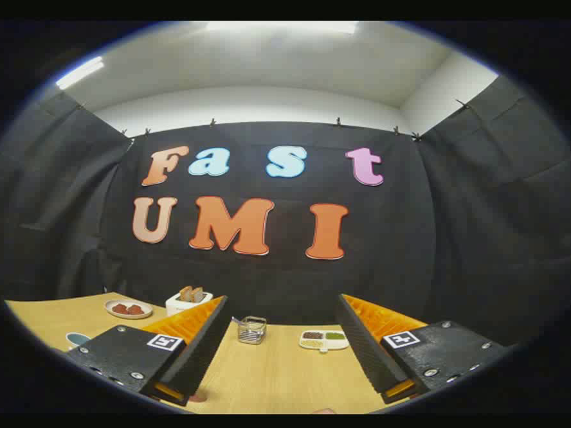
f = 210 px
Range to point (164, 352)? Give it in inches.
Maybe 2.2 inches.
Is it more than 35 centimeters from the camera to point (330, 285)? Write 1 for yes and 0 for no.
1
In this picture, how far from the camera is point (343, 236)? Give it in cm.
Depth: 86.6 centimeters.
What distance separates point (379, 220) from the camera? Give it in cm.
About 88.7 centimeters.
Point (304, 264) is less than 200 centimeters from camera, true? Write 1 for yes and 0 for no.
1
